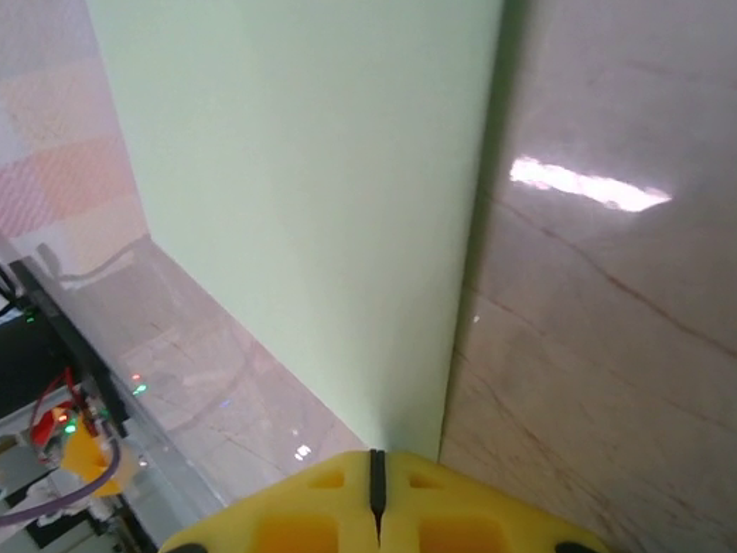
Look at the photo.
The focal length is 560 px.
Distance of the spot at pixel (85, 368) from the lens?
About 37 centimeters

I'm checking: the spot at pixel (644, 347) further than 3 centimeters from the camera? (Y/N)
Y

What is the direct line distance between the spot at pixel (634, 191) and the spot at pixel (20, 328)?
About 45 centimeters

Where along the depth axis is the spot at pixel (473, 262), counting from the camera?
About 6 centimeters

